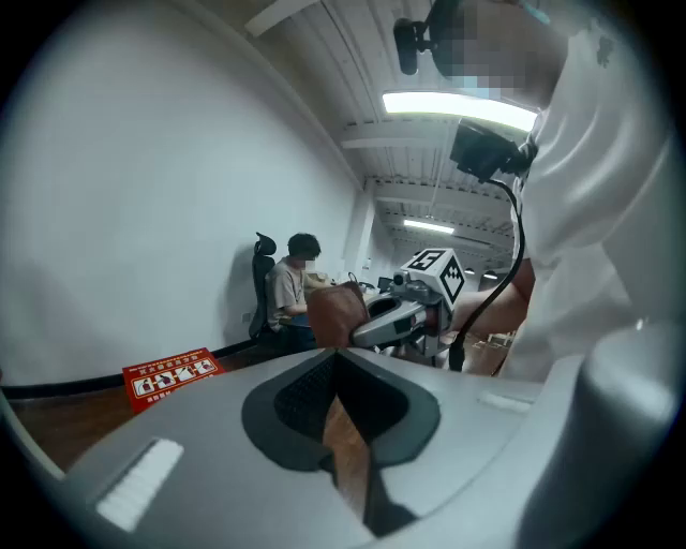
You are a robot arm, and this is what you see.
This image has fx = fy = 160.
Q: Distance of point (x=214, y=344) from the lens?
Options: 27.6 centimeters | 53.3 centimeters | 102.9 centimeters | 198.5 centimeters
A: 102.9 centimeters
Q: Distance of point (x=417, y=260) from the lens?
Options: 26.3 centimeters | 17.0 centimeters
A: 26.3 centimeters
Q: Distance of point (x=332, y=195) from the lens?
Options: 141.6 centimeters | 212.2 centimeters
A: 212.2 centimeters
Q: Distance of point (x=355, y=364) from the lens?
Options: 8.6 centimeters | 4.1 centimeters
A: 8.6 centimeters
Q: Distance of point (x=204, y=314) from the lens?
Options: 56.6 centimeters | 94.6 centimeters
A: 94.6 centimeters
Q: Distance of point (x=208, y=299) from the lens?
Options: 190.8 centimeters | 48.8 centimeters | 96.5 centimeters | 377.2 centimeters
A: 96.5 centimeters
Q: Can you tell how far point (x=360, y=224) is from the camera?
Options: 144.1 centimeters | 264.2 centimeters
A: 264.2 centimeters
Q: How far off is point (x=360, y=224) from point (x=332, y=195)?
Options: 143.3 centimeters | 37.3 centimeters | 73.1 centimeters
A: 73.1 centimeters
